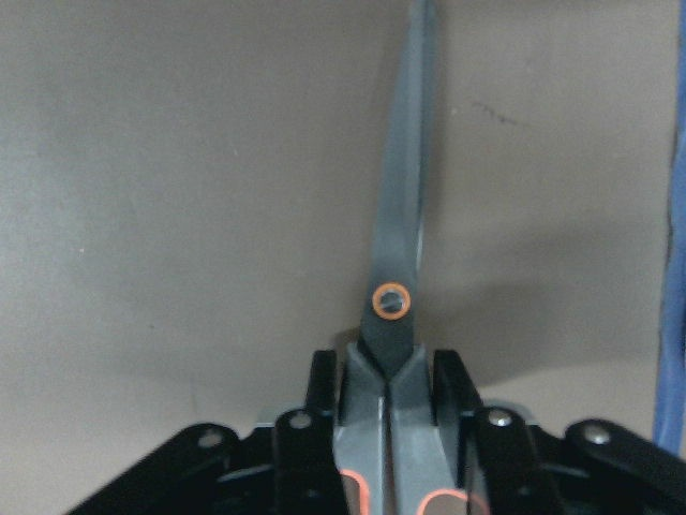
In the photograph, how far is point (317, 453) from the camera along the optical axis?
0.310ft

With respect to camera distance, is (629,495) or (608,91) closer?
(629,495)

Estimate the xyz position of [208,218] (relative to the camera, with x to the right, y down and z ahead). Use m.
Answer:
(-0.042, -0.012, 0.151)

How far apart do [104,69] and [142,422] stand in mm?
111

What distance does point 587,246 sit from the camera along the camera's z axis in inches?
5.93

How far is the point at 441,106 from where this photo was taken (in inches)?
5.51

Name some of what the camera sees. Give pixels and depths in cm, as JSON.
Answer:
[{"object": "orange-ringed rivet", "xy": [391, 302], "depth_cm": 14.2}]

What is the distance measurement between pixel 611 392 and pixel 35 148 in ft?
0.637

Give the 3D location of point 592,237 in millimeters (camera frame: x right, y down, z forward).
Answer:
(74, -6, 150)

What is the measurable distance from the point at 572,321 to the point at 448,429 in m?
0.061

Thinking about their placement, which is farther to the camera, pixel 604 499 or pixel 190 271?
pixel 190 271

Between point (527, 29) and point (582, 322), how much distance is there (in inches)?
3.48

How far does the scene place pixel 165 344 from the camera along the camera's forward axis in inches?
6.28

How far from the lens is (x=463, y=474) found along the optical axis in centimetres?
11.0

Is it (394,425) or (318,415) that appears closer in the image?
(318,415)

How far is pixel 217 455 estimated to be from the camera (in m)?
0.097

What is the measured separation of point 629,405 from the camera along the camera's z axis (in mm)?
161

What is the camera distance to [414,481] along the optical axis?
0.424 feet
